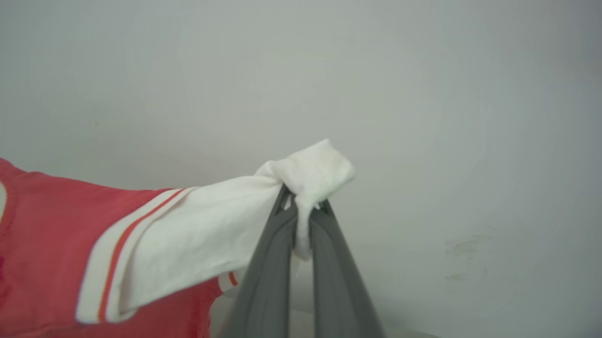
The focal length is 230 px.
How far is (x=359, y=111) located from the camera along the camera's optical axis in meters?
0.367

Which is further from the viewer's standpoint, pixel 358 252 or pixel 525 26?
pixel 358 252

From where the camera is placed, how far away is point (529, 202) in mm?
405

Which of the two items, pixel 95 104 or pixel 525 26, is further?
pixel 95 104

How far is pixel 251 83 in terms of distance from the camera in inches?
14.35

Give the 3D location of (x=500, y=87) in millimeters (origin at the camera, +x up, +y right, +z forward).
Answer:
(119, 303, 334)

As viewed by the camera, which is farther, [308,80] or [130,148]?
[130,148]

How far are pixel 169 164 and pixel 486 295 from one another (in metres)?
0.750

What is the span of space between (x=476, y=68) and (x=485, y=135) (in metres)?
0.109

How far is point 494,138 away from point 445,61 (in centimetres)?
15.4

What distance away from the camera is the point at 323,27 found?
1.067ft

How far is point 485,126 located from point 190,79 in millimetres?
481

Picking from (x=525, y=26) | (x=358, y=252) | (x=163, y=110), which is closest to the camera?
(x=525, y=26)

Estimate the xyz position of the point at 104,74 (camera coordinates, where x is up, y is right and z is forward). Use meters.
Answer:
(0.154, -0.329, 0.376)

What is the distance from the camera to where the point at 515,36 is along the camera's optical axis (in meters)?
0.305

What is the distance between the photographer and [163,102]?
387 millimetres

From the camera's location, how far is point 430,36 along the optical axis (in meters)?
0.317

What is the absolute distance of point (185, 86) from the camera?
0.374m

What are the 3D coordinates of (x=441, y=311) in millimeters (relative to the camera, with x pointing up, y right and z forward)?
(-356, 348, 544)

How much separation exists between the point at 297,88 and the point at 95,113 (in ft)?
1.223

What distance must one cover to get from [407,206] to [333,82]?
266 millimetres

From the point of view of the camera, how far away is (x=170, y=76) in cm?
37.0

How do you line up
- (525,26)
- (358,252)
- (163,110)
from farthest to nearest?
(358,252) > (163,110) > (525,26)
